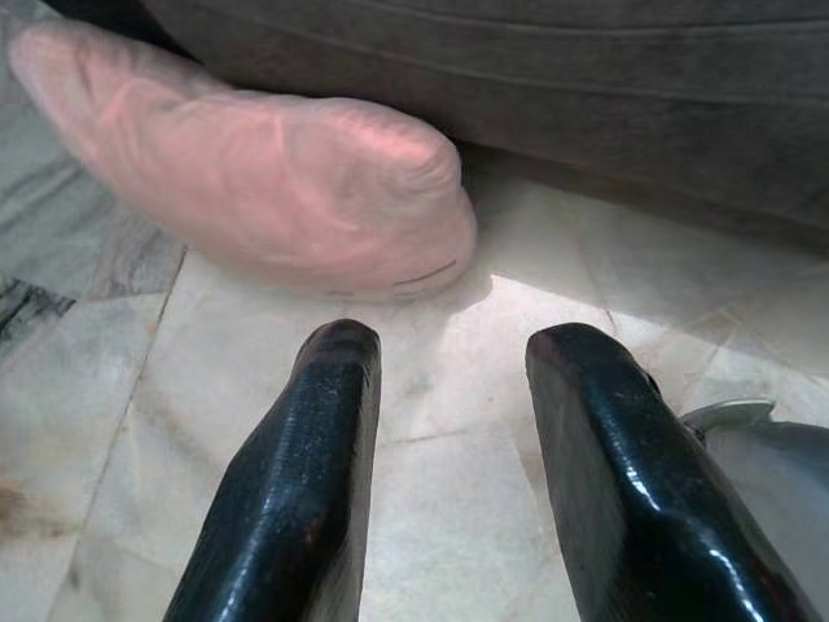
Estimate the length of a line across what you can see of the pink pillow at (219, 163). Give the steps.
True size: about 36.7 cm
Endpoints: (47, 116), (474, 234)
Apparent size = sqrt((474 - 47)^2 + (234 - 116)^2) = 443 px
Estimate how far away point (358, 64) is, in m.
0.339
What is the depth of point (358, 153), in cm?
35.3
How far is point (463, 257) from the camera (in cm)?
48.8
